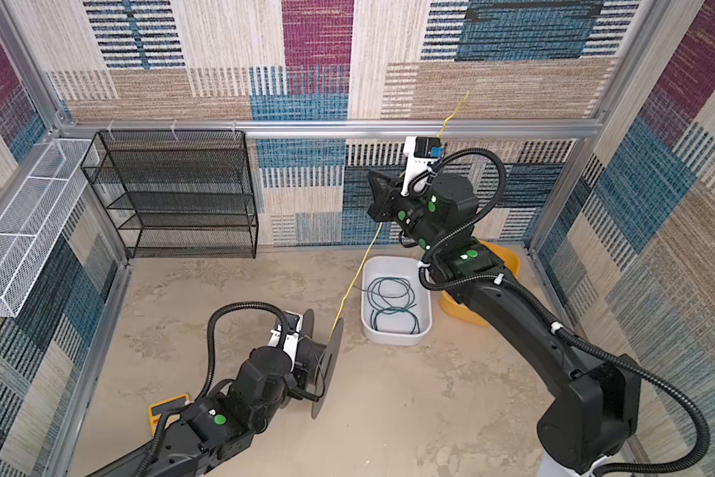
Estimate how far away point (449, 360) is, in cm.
100.0
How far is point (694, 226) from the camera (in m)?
0.750
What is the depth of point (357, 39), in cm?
84.5
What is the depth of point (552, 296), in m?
1.185
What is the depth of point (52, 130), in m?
0.933
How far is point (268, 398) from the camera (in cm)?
58.5
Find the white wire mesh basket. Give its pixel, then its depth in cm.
(3, 275), 71.8 cm
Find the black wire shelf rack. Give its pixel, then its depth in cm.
(168, 194), 112.3 cm
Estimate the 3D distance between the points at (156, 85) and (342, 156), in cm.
44.6
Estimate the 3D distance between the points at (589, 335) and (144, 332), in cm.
109.2
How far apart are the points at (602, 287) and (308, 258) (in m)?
0.727
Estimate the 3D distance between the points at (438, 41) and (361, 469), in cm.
86.0
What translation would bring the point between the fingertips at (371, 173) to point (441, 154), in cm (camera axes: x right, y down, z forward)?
8.9, 0.6, -12.3
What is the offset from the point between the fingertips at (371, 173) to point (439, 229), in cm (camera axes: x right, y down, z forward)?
8.0, 12.1, -14.4
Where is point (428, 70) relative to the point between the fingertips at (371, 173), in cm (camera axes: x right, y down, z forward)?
13.8, -25.0, 13.0
